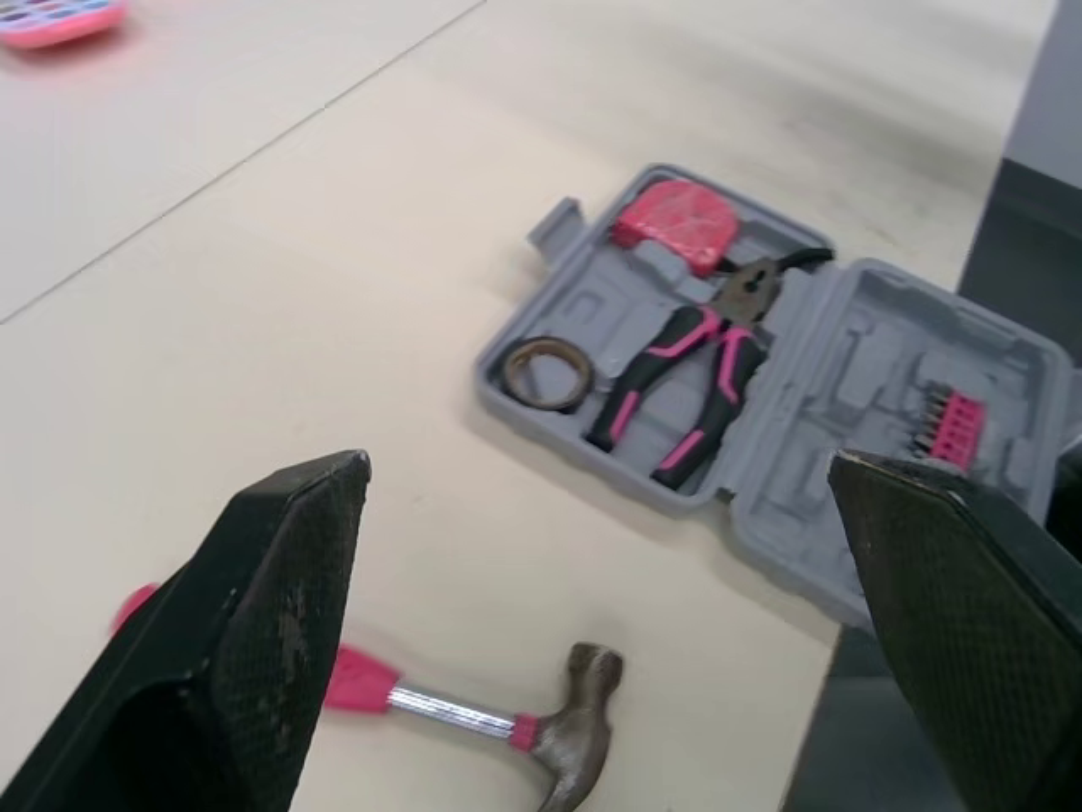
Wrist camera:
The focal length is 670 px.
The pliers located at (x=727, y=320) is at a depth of 33.6 cm.
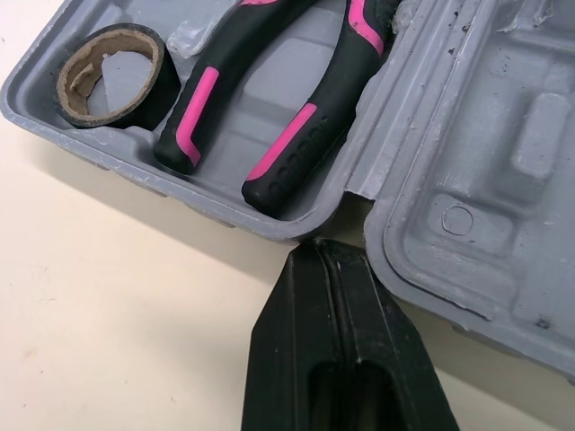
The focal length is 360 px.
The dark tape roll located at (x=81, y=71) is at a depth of 12.3 cm.
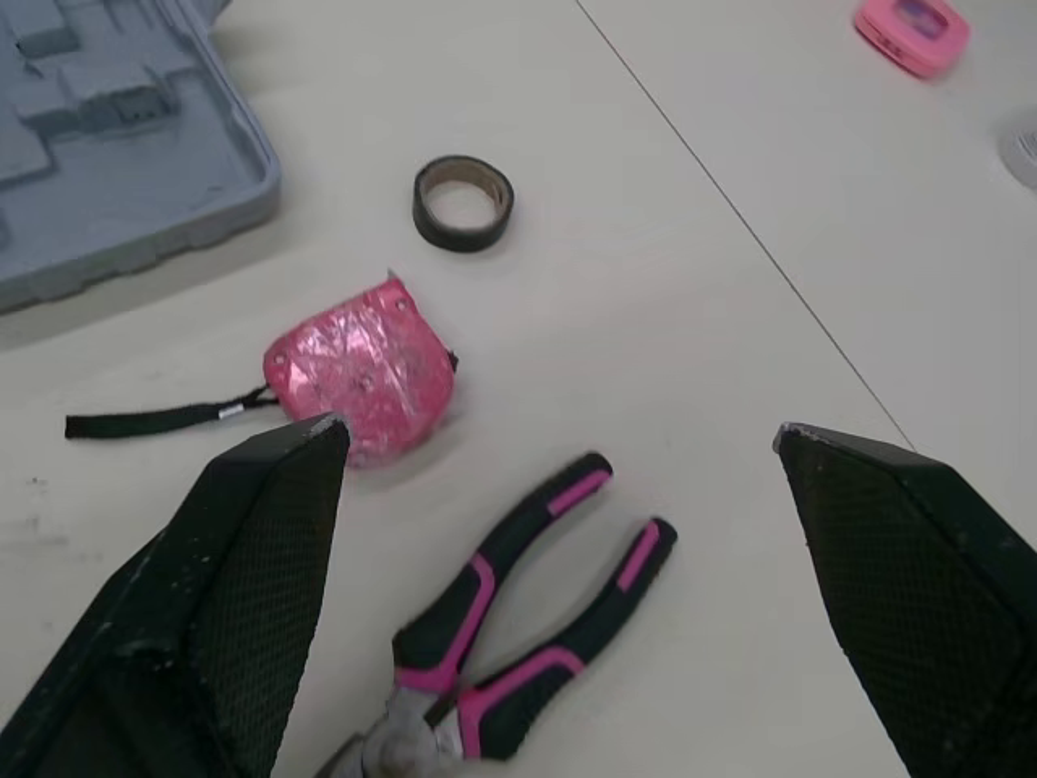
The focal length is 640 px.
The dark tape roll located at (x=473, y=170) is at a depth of 26.7 cm.
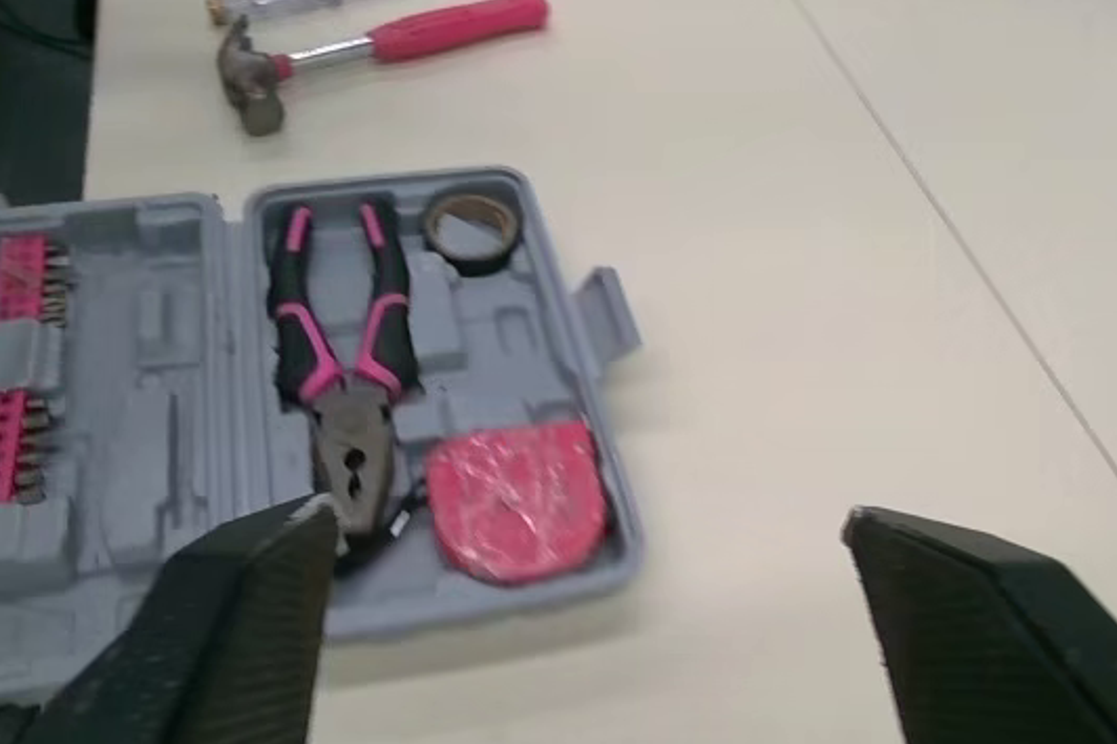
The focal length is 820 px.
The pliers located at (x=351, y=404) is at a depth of 29.0 cm.
